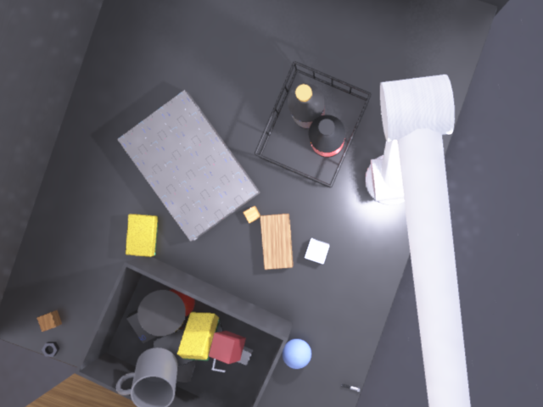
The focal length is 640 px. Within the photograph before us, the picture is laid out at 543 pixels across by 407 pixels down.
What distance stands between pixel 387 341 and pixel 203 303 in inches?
40.30

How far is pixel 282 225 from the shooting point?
1.463 metres

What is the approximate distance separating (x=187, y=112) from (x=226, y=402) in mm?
685

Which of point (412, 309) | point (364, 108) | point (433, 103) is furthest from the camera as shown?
point (412, 309)

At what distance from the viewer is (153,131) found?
148.1cm

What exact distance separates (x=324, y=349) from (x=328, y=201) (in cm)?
34.9

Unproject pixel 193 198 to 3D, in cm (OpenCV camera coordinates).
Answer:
(-17.9, -1.1, 147.4)

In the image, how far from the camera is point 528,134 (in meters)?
2.267

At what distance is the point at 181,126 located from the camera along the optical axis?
147.5 cm

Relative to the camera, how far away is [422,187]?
3.101 feet

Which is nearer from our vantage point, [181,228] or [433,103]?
[433,103]

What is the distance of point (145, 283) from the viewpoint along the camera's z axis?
1.533 m

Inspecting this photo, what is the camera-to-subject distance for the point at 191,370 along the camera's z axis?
146.4 cm

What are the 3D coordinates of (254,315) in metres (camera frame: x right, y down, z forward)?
(-0.036, 0.246, 1.407)

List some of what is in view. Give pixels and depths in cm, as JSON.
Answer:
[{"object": "sponge", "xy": [198, 336], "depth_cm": 139.9}, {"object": "box", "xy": [188, 165], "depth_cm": 147.4}, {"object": "coaster", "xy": [161, 313], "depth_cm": 141.9}, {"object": "mug", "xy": [152, 387], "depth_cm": 140.9}]

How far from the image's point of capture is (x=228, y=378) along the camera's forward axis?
4.976ft

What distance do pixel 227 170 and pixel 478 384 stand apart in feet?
4.573

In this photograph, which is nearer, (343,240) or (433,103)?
(433,103)
